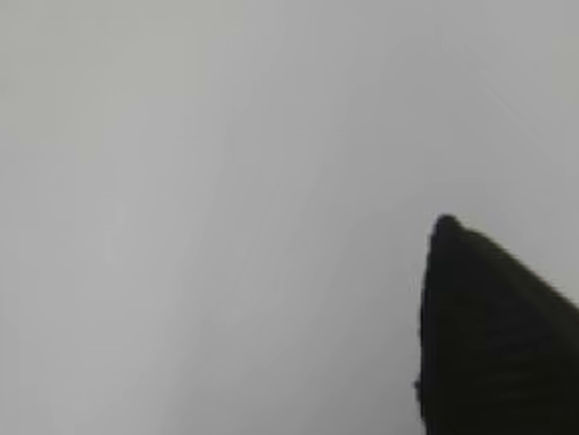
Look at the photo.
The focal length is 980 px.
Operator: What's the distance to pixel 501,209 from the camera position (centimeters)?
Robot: Approximately 36.2 cm.
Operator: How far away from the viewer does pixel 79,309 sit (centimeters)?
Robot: Approximately 33.7 cm.
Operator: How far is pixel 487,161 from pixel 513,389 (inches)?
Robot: Approximately 10.9 in.
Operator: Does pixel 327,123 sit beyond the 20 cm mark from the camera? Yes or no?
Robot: Yes.
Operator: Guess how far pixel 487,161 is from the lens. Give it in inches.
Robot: Approximately 14.5 in.
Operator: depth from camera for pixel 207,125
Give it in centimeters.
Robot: Approximately 36.8 cm.
